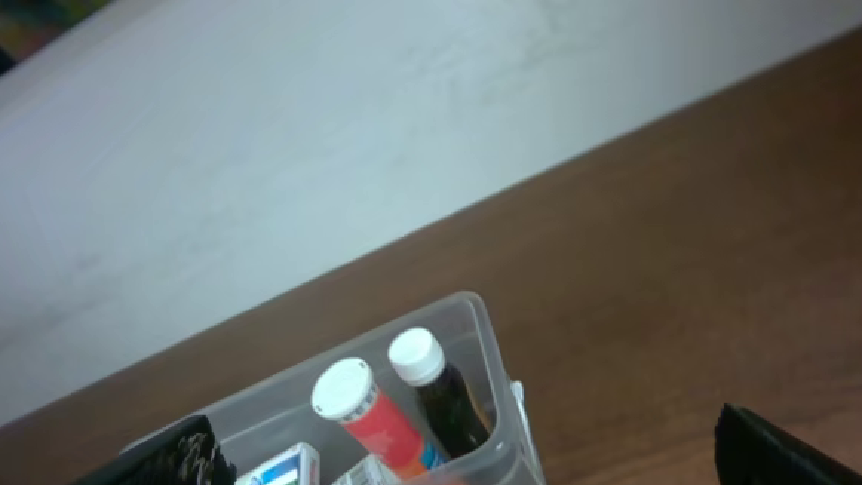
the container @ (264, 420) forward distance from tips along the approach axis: 22.2 cm.
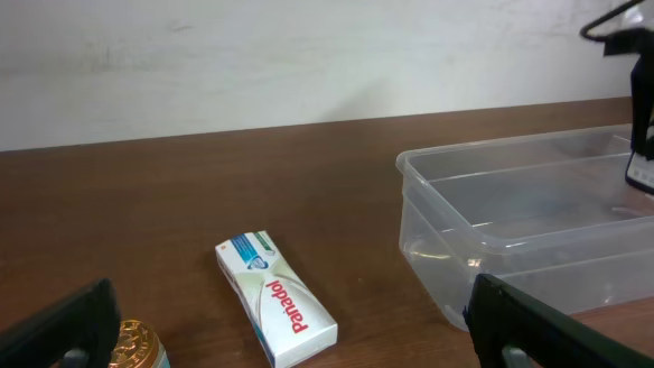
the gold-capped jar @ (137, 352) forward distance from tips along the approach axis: 7.0 cm.
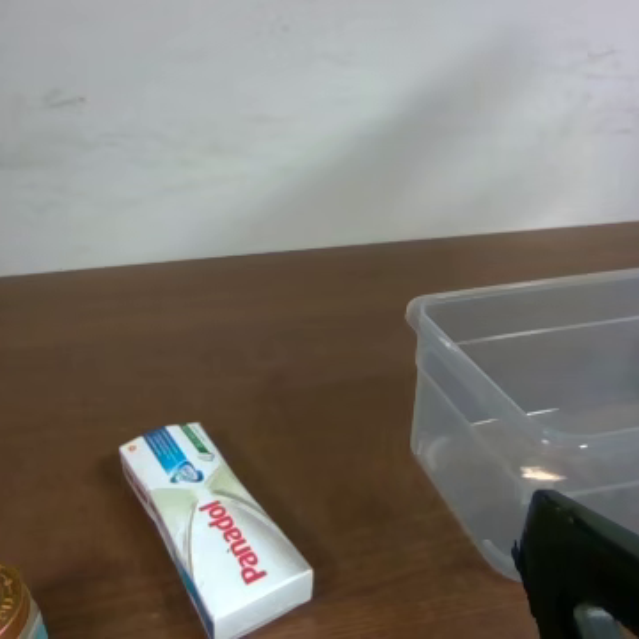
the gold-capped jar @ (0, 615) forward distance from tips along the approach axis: 7.0 cm.
